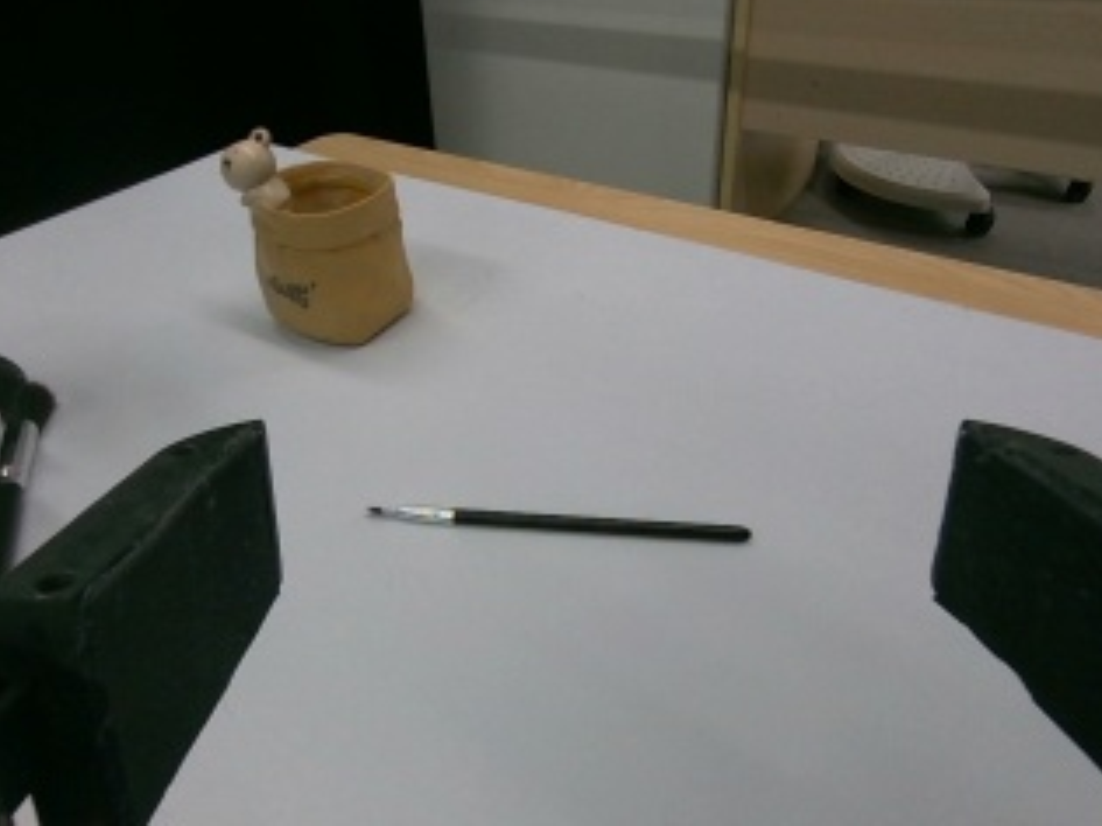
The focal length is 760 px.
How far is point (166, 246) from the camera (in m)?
0.525
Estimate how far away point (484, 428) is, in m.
0.348
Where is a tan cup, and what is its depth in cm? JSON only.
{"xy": [330, 246], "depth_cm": 37.5}
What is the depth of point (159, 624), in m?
0.067
